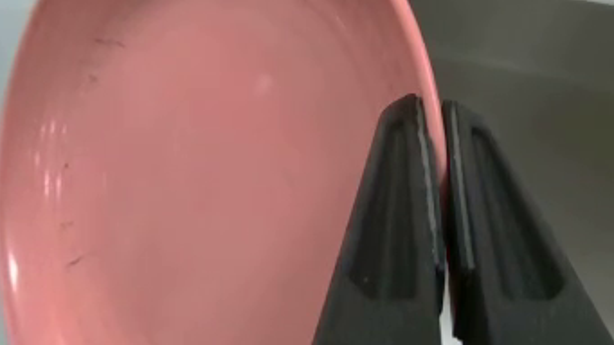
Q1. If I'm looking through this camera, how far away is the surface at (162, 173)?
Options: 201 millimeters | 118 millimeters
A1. 201 millimeters

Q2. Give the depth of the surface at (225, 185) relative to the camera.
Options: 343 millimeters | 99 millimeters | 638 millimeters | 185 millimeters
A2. 185 millimeters

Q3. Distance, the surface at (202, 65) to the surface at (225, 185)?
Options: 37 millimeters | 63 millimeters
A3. 37 millimeters

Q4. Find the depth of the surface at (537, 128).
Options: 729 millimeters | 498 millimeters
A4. 729 millimeters

